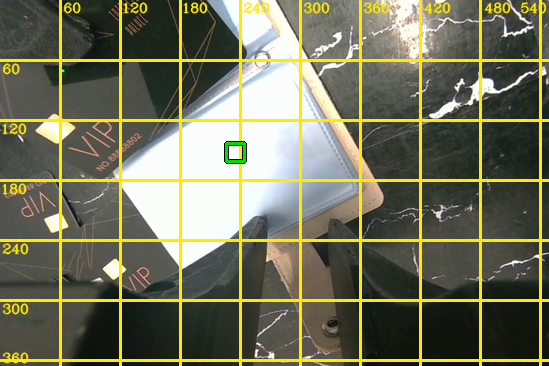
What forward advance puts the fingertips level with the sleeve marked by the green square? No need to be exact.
0.02 m

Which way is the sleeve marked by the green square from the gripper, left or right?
left

